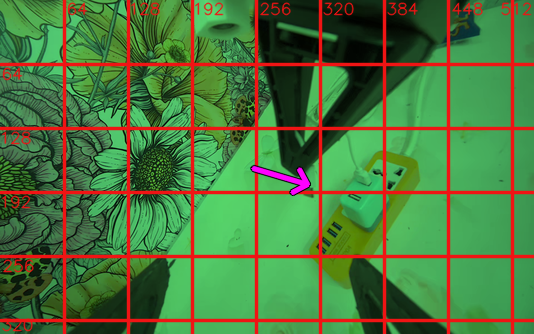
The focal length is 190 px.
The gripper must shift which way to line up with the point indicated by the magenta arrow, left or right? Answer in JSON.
{"estimate": "right"}

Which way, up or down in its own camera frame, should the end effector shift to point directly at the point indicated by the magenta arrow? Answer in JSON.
{"estimate": "up"}

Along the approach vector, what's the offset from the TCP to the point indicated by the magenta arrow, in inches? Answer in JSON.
{"estimate_in": 1.3}

